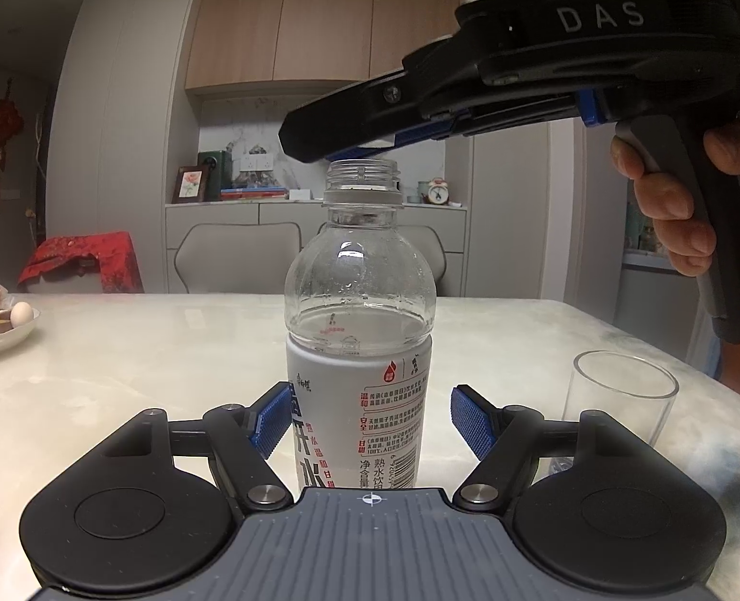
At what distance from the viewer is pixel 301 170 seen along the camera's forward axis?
5.380ft

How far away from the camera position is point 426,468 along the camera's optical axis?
0.220 meters

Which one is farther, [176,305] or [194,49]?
[194,49]

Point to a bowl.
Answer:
[7, 326]

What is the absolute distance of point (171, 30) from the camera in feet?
3.538

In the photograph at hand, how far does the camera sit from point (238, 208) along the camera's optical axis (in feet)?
4.323

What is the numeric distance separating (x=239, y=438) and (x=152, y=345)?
0.406 meters

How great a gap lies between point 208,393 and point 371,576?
30.4 centimetres

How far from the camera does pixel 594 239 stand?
3.972 ft

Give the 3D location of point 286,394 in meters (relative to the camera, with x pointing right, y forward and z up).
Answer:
(-0.031, 0.128, -0.035)

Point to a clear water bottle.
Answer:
[358, 297]

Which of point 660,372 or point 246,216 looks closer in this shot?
point 660,372

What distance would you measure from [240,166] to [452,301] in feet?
4.510

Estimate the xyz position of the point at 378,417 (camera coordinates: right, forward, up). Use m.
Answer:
(0.003, 0.120, -0.040)

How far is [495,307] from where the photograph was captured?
0.657m

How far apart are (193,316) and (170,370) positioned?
8.08 inches

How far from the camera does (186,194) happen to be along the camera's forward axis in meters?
1.339

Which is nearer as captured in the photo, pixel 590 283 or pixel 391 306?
pixel 391 306

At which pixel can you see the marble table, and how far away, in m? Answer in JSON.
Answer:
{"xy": [132, 374], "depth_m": 0.320}

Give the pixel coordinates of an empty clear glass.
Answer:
(617,398)

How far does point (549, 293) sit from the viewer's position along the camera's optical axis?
4.677 ft
